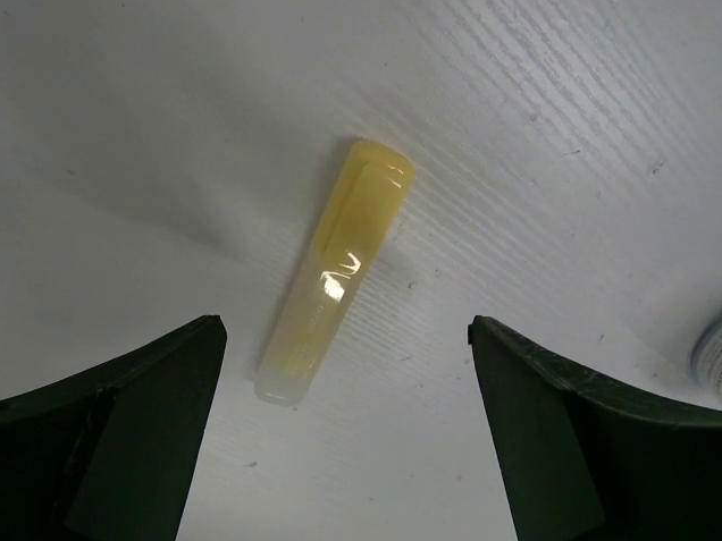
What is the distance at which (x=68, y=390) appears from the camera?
0.276 ft

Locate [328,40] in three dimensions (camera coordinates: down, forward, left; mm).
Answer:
(-72, 139, 10)

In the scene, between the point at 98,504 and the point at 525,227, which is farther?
the point at 525,227

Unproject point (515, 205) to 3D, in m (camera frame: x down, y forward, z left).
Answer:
(-0.025, 0.171, -0.060)

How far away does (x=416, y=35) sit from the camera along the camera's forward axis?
0.14 meters

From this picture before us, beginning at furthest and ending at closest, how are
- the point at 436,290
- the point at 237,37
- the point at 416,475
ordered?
the point at 416,475 → the point at 436,290 → the point at 237,37

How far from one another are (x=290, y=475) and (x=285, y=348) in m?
0.09

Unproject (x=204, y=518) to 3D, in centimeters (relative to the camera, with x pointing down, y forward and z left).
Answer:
(14.0, 24.6, 8.8)

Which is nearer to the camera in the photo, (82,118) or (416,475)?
(82,118)

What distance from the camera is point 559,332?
0.20 meters

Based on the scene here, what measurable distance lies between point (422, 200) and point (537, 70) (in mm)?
57

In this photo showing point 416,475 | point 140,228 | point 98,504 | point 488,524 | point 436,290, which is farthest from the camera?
point 488,524

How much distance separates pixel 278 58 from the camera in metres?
0.14

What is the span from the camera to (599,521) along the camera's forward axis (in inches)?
2.86

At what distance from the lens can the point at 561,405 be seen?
8.2 centimetres

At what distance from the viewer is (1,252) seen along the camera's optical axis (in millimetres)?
164

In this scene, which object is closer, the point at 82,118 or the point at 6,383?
the point at 82,118

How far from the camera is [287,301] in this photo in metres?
0.18

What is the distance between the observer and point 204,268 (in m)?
0.17

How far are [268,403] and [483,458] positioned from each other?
4.77 inches

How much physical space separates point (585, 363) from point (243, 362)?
16.1cm

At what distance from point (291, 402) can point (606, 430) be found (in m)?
0.16

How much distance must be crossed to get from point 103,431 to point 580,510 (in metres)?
0.09
